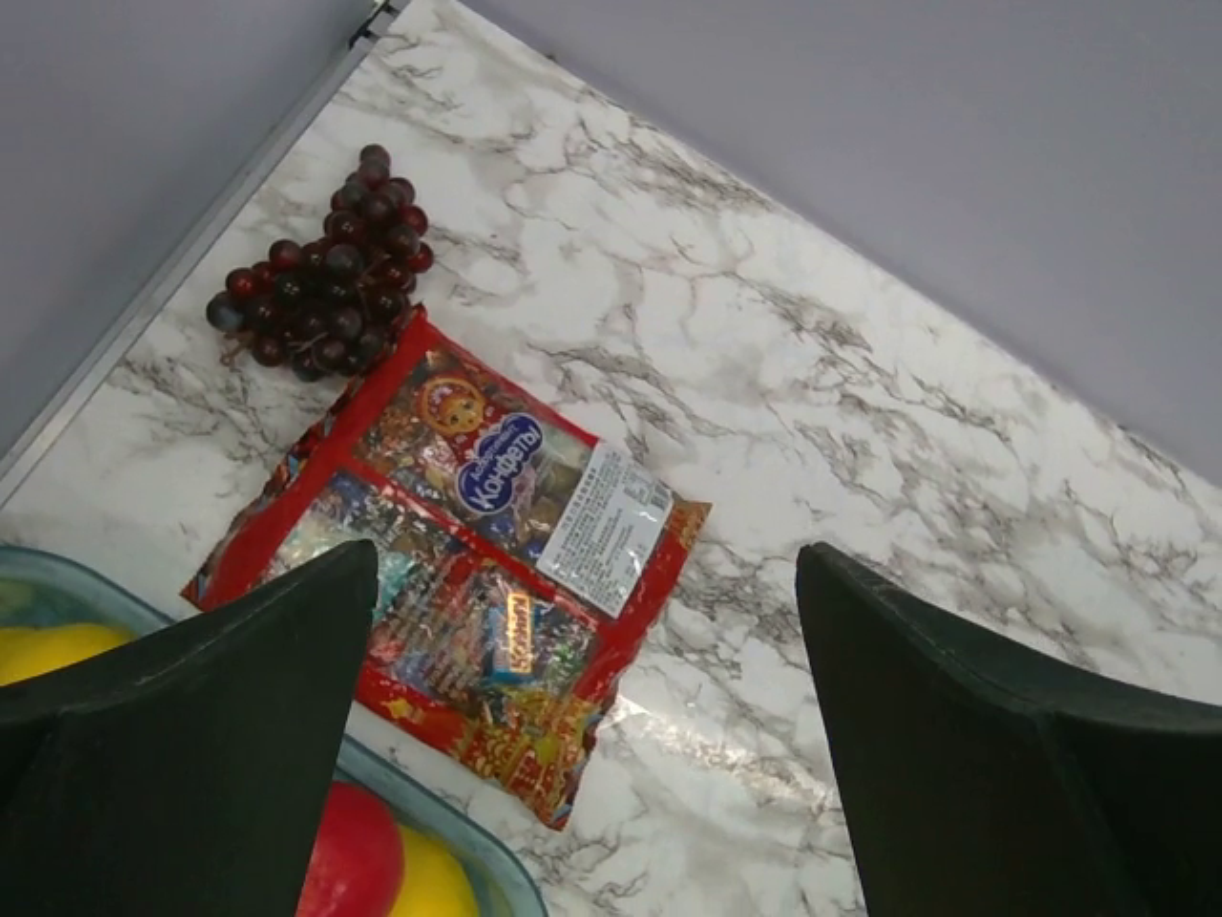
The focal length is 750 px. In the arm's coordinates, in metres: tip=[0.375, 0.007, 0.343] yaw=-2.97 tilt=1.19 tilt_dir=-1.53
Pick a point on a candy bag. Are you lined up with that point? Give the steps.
Candy bag: pixel (468, 612)
Going straight down, the gripper lands at: (439, 644)
Offset right in the image ≈ 0.014 m
Offset up in the image ≈ 0.018 m
Image right, in the arm's axes = (cos(yaw), sin(yaw)) = (cos(-2.97), sin(-2.97)) = (-0.985, -0.171)
Image up, in the arm's axes = (-sin(yaw), cos(yaw)) = (0.171, -0.985)
Move = offset right · image right + offset up · image up = 0.014 · (-0.985, -0.171) + 0.018 · (0.171, -0.985) = (-0.011, -0.020) m
Target = tip + move = (0.375, 0.007) + (-0.011, -0.020) = (0.364, -0.013) m
Distance to move = √((-0.011)² + (-0.020)²) = 0.023 m
Lined up (within 0.02 m)? 0.023 ≥ 0.02, so no
